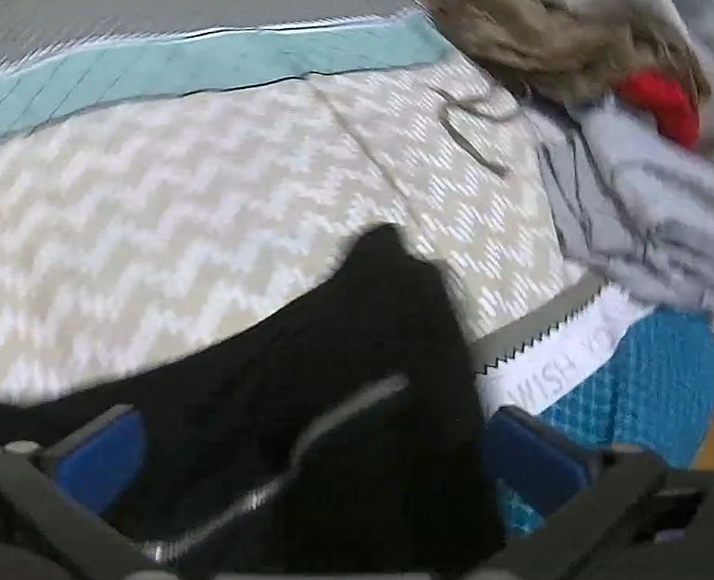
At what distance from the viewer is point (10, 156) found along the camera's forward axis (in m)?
0.326

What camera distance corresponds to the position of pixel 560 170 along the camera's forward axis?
0.480 metres

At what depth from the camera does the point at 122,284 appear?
296mm

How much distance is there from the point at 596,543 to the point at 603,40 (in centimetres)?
51.2

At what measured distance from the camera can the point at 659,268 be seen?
40.9 cm

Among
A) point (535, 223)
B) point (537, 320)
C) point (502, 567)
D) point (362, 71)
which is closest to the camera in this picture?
point (502, 567)

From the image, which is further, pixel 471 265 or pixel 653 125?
pixel 653 125

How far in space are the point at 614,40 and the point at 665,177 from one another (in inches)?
5.28

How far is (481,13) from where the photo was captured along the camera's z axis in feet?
1.701

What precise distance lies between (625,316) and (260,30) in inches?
15.42

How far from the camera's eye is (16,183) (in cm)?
31.5

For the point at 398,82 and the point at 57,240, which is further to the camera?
the point at 398,82

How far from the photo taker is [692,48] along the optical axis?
472 millimetres

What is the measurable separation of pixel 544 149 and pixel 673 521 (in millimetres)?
461

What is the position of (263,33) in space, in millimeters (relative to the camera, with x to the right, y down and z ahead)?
(-82, -231, 486)

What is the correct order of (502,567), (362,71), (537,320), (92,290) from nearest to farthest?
(502,567)
(92,290)
(537,320)
(362,71)

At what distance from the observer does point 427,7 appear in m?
0.594

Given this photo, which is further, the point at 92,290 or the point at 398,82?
the point at 398,82

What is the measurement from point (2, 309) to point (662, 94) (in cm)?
56.6

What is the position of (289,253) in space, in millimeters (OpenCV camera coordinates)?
(-40, -22, 342)

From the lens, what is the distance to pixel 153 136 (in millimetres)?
368

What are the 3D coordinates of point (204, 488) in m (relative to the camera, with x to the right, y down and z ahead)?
(-0.063, 0.084, 0.230)

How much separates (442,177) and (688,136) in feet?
1.012
